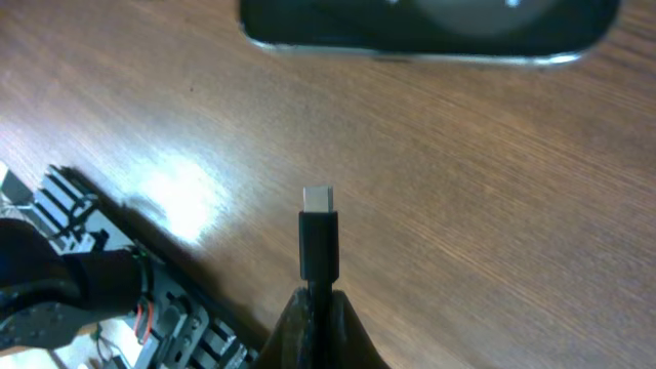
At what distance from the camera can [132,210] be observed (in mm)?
372

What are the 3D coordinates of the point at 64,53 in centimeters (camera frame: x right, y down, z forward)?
(-35.6, -17.7, 45.0)

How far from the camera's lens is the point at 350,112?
0.293 metres

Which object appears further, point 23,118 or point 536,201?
point 23,118

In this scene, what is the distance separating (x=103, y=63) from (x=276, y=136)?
0.916ft

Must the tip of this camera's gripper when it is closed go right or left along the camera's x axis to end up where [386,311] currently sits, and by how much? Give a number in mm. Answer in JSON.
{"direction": "right", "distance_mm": 49}

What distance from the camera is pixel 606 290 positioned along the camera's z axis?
21.6 centimetres

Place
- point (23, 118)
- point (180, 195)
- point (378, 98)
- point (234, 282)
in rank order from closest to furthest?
point (378, 98) < point (234, 282) < point (180, 195) < point (23, 118)

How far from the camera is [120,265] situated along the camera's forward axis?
0.295 metres

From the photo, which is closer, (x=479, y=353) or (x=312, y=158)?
(x=479, y=353)

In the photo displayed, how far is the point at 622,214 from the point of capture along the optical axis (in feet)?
0.713

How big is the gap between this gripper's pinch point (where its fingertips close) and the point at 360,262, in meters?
0.185

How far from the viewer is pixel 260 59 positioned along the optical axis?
334 mm

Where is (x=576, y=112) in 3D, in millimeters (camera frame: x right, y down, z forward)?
(178, -50, 233)

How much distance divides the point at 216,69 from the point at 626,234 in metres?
0.374

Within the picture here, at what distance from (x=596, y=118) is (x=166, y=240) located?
39.0cm

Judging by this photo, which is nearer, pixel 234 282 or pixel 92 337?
pixel 234 282

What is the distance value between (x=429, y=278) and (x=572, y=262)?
9.5cm

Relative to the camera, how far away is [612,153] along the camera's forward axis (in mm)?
223

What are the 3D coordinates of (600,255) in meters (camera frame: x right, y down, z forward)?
(0.183, 0.048, 0.219)

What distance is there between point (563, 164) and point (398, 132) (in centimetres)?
11.9

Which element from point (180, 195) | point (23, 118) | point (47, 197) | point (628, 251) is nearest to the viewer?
point (628, 251)

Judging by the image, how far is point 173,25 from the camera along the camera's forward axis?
15.07 inches

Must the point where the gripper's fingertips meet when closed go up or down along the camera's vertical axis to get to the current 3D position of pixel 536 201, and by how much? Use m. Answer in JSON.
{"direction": "up", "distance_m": 0.022}

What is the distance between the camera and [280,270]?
0.983ft

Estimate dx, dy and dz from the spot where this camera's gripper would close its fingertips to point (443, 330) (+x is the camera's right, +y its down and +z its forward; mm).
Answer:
(88, 75, 152)

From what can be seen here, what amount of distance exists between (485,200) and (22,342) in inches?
13.07
